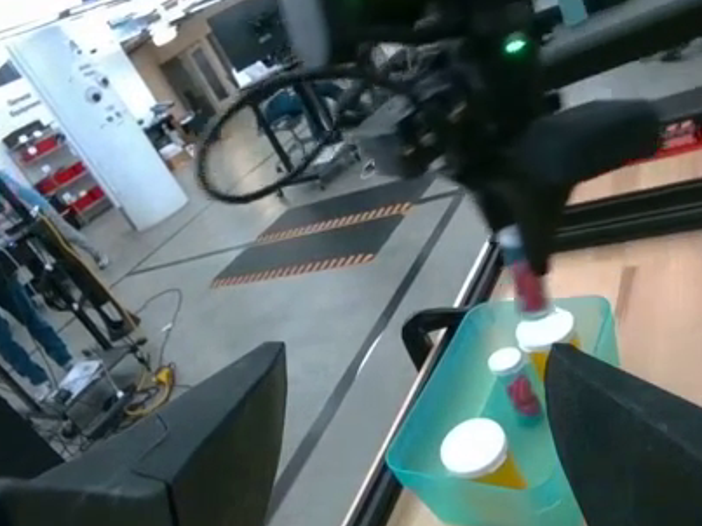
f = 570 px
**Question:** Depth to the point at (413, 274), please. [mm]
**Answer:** 2596 mm.

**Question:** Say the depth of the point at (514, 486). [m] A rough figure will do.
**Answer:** I'd estimate 0.36 m.

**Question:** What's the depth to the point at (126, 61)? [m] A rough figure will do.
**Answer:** That's 5.14 m.

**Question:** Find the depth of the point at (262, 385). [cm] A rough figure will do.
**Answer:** 9 cm, roughly.

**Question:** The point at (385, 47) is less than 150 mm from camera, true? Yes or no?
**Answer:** no

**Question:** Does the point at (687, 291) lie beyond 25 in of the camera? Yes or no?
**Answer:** no

